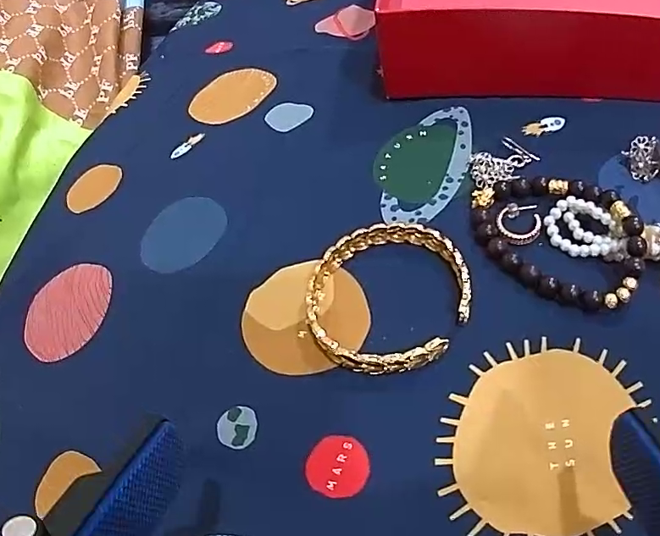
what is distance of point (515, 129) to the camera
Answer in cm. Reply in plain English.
It's 22.2 cm away.
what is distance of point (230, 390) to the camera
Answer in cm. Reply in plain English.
It's 17.0 cm away.
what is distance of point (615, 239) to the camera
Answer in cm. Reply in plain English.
It's 17.0 cm away.
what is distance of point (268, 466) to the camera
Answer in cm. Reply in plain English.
It's 15.2 cm away.
